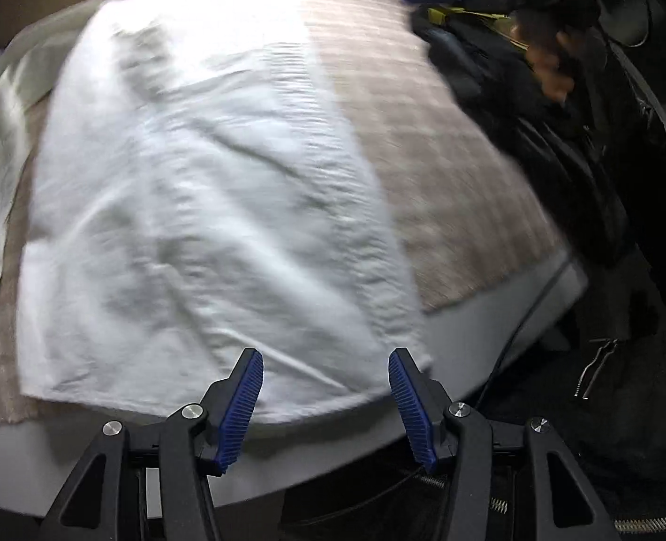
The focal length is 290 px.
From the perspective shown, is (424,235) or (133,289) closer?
(133,289)

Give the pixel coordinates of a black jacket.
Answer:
(612, 172)

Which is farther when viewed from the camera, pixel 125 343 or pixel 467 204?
pixel 467 204

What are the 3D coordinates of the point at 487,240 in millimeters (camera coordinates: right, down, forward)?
(121, -24, 202)

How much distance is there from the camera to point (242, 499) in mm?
114

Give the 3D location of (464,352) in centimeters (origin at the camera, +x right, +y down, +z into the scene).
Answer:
(8.7, 5.4, 17.3)

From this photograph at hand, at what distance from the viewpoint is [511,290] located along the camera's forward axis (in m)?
0.198

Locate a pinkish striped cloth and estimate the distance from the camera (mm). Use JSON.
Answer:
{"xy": [425, 125], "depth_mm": 219}

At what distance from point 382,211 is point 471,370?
0.400ft

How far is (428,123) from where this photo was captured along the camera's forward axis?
0.726 ft

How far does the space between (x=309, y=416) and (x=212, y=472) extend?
0.251 feet

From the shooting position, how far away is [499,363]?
0.178 m

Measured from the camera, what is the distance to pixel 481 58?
0.756ft

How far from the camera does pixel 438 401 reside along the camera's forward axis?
0.080m

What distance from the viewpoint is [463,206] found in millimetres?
203

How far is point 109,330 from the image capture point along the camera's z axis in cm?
11.5

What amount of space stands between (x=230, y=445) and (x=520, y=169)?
1.087 ft

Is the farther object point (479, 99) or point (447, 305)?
point (479, 99)

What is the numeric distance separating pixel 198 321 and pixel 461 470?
12.9 centimetres

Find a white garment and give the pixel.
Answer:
(209,205)
